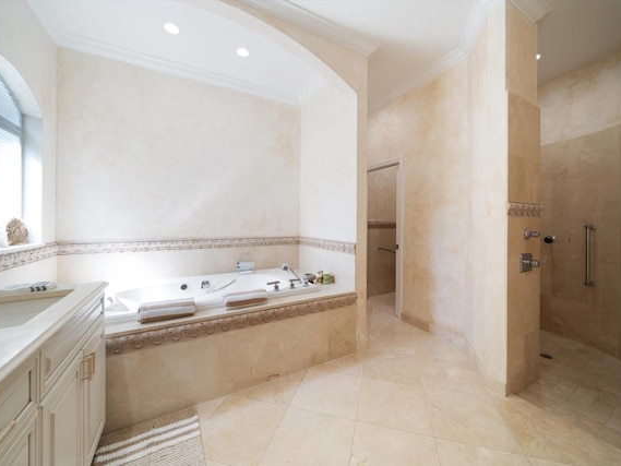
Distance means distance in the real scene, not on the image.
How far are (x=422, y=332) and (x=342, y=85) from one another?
2.59 m

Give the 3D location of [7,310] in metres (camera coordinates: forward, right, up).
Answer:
(1.16, -1.35, -0.35)

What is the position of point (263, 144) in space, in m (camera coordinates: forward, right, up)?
(3.01, -0.56, 1.07)

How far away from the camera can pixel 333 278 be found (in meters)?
2.50

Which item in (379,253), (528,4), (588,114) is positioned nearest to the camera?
(528,4)

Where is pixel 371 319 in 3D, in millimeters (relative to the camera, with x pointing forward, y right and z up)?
(2991, 754, -1050)

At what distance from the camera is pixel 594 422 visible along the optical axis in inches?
55.9

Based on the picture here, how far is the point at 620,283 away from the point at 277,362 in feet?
9.95

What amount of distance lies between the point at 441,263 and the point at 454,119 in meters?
1.41

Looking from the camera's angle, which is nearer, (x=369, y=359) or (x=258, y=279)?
(x=369, y=359)

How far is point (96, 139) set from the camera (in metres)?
2.32

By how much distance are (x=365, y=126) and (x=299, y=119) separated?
125 centimetres

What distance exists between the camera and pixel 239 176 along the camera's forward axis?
290 cm

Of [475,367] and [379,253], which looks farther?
[379,253]

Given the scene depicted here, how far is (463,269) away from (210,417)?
7.60 feet

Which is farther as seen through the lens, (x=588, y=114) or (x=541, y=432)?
(x=588, y=114)

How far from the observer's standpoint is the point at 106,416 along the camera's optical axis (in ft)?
4.73

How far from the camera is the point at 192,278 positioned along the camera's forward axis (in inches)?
102

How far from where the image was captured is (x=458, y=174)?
2277 millimetres

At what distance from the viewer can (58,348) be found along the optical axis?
35.5 inches

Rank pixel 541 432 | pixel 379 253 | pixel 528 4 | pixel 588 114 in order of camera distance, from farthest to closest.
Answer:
pixel 379 253, pixel 588 114, pixel 528 4, pixel 541 432

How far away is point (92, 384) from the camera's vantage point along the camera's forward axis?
3.86ft

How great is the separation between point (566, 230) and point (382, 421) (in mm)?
2695
